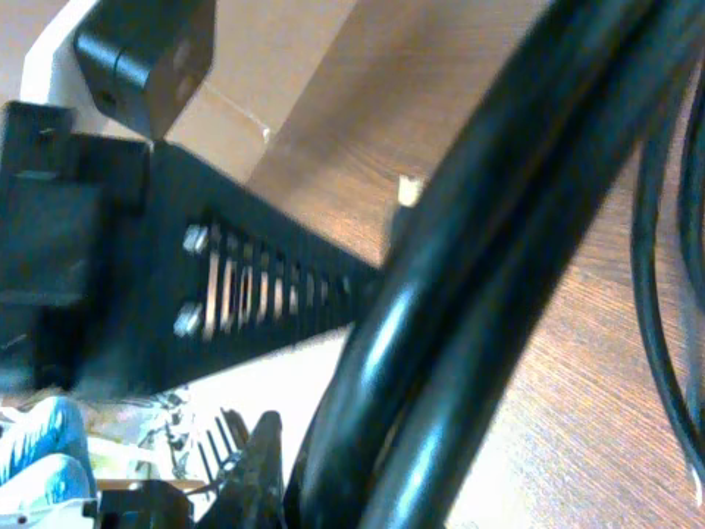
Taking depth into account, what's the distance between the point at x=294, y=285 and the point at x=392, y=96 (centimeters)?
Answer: 53.3 cm
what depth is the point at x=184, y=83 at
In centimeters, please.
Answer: 16.1 cm
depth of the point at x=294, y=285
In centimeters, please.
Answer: 12.6 cm
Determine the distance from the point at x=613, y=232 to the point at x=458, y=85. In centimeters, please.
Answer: 26.3 cm
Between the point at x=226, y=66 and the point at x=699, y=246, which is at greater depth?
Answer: the point at x=226, y=66
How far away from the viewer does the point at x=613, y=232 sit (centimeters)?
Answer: 32.5 cm
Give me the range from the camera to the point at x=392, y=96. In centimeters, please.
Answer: 60.8 cm
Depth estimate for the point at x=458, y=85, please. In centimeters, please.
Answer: 51.6 cm
